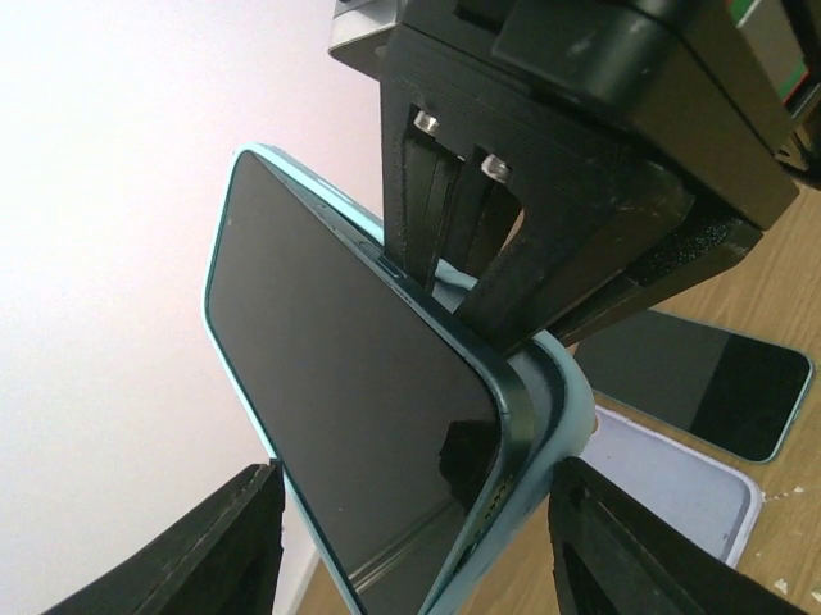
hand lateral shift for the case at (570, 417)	28mm right
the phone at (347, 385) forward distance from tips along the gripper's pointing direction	30mm
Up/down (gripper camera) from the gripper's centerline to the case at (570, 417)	up
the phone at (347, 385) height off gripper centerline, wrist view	4mm up
